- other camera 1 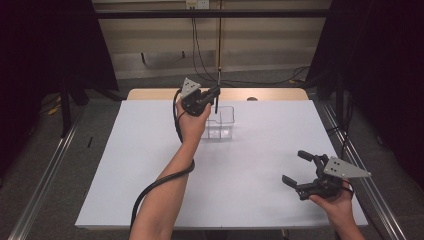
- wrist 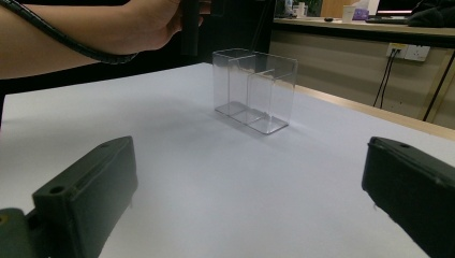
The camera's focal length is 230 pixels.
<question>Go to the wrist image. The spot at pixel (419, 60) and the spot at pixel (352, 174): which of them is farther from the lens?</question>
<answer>the spot at pixel (419, 60)</answer>
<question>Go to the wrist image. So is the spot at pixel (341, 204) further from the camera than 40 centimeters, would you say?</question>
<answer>no</answer>
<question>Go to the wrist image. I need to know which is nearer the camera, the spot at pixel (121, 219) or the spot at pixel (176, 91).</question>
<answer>the spot at pixel (121, 219)</answer>
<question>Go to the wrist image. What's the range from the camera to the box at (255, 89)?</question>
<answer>about 32.6 centimeters</answer>
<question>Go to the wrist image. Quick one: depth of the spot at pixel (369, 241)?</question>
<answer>about 18.8 centimeters</answer>
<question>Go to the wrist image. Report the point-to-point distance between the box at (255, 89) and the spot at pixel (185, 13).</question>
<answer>about 14.0 centimeters</answer>
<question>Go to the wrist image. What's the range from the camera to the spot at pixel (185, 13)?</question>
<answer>about 31.4 centimeters</answer>
